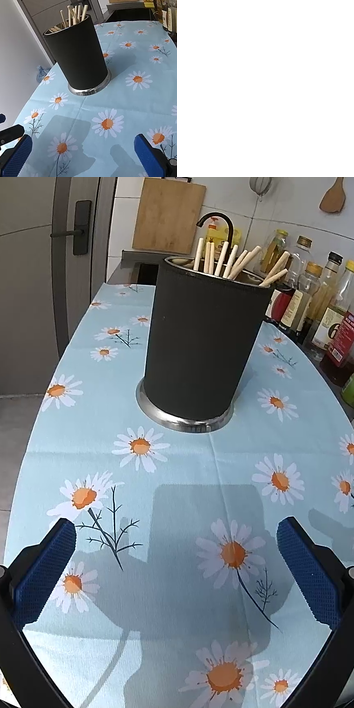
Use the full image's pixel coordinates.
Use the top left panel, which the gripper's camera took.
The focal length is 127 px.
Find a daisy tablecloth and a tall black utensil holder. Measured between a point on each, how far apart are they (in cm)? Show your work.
Daisy tablecloth: at (115, 108), depth ≈ 25.4 cm
Tall black utensil holder: at (77, 56), depth ≈ 23.8 cm
Gap in the image plane ≈ 12.7 cm
Depth gap = 25.4 − 23.8 = 1.6 cm
Straight-line distance = √(gap in the image plane² + depth gap²) = √(12.7² + 1.6²) = 12.8 cm
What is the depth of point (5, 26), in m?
1.091
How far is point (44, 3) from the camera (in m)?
1.057
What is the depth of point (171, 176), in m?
0.051
